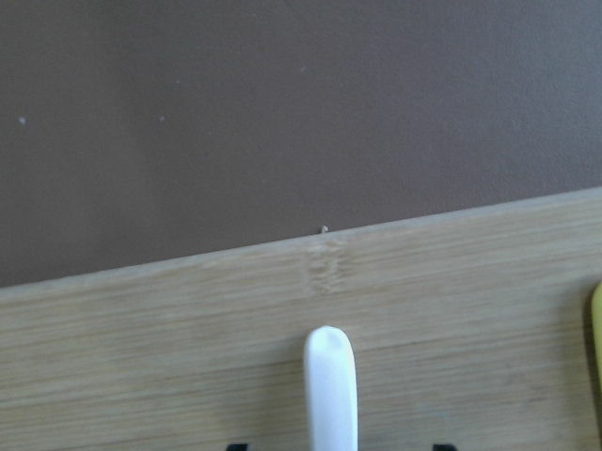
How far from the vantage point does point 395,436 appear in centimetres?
15.8

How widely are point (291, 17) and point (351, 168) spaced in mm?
59

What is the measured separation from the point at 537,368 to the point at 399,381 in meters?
0.05

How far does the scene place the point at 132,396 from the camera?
0.16 meters

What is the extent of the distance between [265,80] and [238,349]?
0.10 m

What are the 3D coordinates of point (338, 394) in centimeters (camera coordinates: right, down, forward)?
(1.2, 5.6, 14.3)

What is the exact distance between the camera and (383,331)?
15.3cm

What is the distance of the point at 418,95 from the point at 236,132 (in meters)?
0.07

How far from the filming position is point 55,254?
0.17 meters

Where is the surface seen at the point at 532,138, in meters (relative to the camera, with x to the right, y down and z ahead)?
(0.084, -0.031, 0.159)

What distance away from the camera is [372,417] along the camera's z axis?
158 mm

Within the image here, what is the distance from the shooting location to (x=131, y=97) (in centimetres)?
16.6

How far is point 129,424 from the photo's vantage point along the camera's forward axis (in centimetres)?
16.3

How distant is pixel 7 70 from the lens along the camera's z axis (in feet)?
0.55

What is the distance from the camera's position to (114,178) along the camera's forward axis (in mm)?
170

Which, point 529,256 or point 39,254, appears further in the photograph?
point 39,254

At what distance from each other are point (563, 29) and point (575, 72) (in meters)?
0.02

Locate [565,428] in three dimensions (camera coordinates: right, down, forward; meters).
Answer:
(0.094, 0.073, 0.154)

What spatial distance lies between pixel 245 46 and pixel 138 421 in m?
0.14
